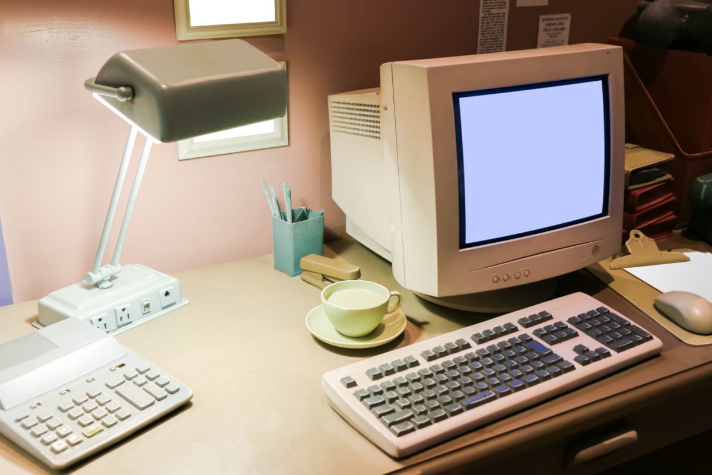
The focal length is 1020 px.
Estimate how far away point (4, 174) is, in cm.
155.8
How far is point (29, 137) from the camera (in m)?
1.56
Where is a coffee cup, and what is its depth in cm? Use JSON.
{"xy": [358, 306], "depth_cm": 152.7}
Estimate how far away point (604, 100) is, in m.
1.61
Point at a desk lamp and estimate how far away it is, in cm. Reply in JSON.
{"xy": [161, 118], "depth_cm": 130.9}
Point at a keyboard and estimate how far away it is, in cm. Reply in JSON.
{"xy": [484, 372], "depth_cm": 139.0}
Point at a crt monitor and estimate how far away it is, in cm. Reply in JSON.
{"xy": [492, 172], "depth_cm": 151.6}
